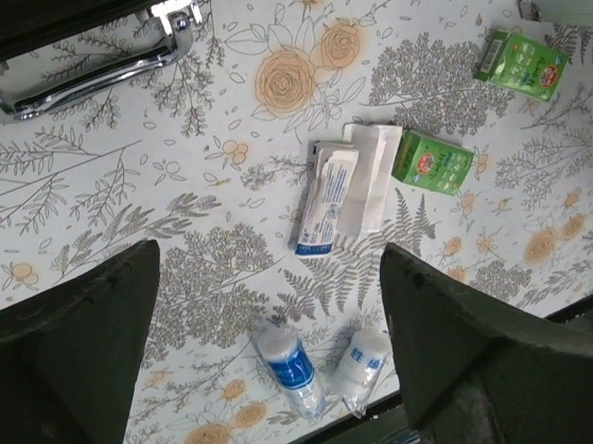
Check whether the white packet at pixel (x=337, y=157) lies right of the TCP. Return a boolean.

true

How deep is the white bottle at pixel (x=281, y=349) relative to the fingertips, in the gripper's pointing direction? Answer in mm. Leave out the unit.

45

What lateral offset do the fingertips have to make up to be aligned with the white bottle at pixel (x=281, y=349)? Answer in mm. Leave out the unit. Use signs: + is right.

+9

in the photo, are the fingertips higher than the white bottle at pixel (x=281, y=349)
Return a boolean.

true

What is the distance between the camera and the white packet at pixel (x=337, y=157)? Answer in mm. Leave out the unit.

297

